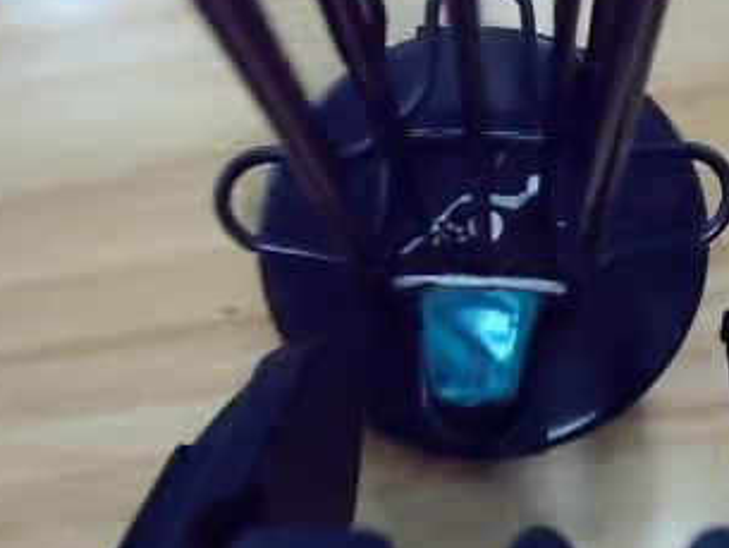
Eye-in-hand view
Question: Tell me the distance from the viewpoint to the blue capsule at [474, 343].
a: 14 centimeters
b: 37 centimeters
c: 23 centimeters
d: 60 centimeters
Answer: a

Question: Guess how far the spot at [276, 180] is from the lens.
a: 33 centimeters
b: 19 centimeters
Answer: b

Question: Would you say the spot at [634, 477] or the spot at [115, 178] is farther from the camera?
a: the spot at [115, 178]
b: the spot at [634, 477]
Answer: a

